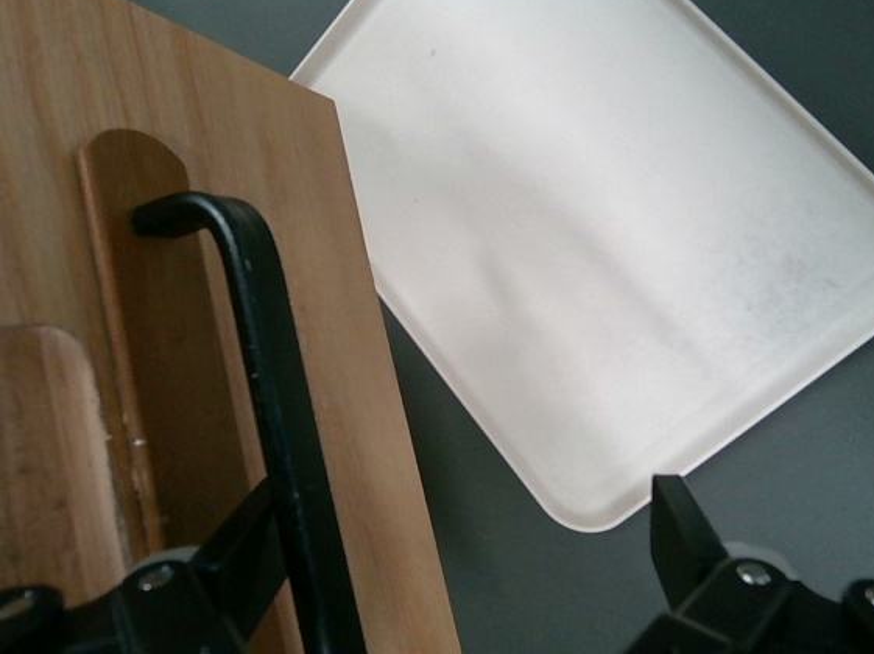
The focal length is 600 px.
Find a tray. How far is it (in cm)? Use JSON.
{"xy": [625, 245], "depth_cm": 37.0}
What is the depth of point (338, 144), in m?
0.244
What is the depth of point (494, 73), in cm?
39.7
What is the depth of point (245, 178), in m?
0.189
